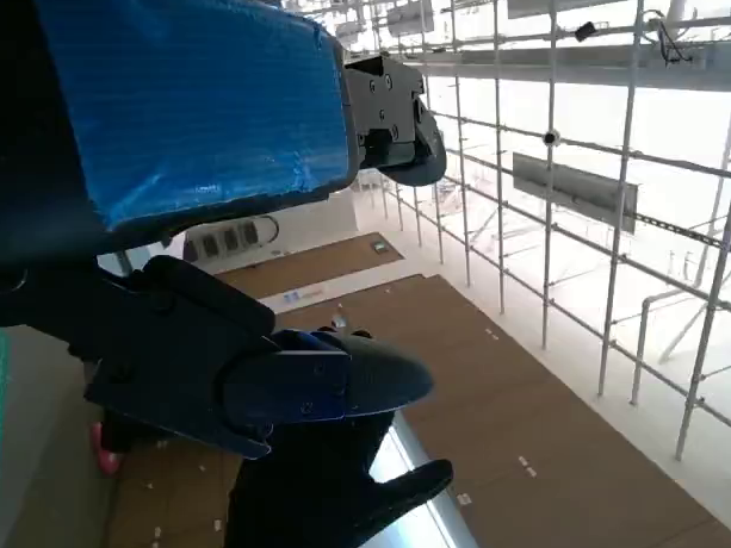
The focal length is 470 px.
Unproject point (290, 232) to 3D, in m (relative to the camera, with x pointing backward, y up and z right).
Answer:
(-4.608, 0.406, -0.741)

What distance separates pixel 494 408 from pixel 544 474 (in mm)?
416

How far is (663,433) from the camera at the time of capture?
2379 millimetres

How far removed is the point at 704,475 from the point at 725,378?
0.479 meters

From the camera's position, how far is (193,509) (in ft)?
6.799

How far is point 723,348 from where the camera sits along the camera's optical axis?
2272mm

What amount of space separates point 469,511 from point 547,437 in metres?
0.536

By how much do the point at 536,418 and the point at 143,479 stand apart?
6.332 ft

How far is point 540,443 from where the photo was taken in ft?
7.028

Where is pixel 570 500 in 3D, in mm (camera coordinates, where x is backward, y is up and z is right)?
(-1895, -921, 831)

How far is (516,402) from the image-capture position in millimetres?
2375

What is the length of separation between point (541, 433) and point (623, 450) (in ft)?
1.111

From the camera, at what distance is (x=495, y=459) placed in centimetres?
210.2

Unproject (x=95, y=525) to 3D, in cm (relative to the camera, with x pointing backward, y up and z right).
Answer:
(-197.9, -108.6, -116.0)

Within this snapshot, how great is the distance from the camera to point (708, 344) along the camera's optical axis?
7.600 ft

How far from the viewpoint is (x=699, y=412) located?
2.359 meters

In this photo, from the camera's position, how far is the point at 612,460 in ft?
6.673
